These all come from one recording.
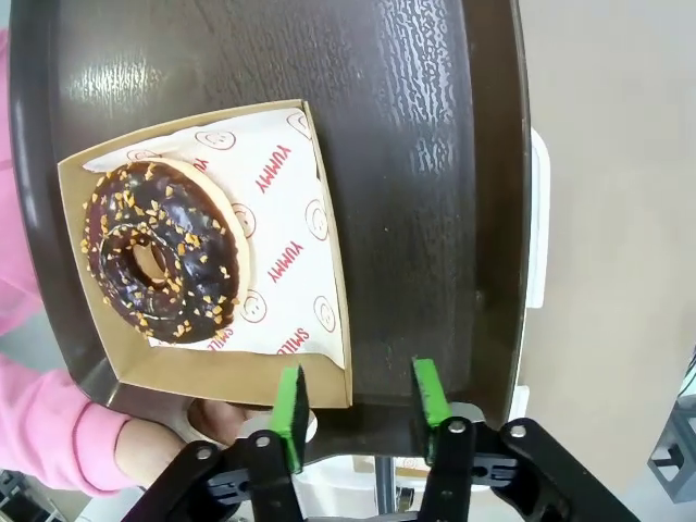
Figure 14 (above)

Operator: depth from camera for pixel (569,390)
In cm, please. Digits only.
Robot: 40.6
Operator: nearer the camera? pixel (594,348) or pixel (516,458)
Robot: pixel (516,458)
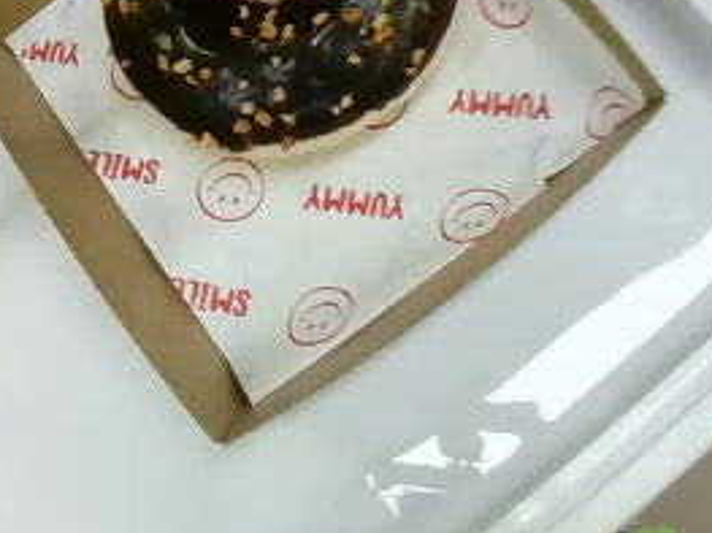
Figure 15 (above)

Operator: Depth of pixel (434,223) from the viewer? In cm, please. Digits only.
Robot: 24.6
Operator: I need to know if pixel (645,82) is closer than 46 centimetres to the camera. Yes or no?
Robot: Yes.
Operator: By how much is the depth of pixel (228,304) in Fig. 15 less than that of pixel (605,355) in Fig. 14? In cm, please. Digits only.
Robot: 13.3
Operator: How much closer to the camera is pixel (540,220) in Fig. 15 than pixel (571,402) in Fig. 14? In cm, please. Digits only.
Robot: 16.7
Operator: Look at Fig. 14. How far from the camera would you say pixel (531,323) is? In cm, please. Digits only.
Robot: 38.6
